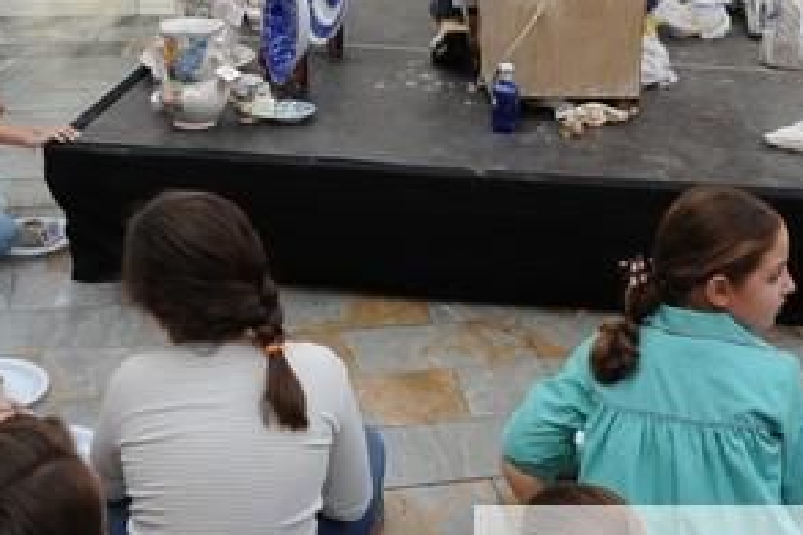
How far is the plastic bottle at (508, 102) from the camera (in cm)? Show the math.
Endpoints: (505, 62), (507, 133)
True size ~ 21.8 cm
Size in pixels = sqrt((507 - 505)**2 + (133 - 62)**2) = 71 px
Focal length ~ 1560 px
Depth = focal length * true size / size in pixels = 1560 * 21.8 / 71 = 479.0 cm
